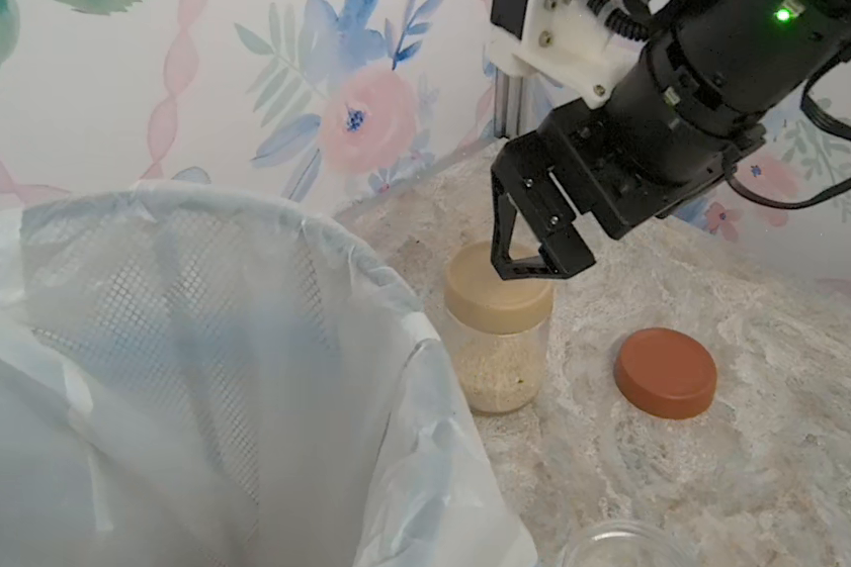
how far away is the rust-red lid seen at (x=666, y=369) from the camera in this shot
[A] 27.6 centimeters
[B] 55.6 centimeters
[B]
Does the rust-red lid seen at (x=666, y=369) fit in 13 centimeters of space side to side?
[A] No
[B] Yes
[B]
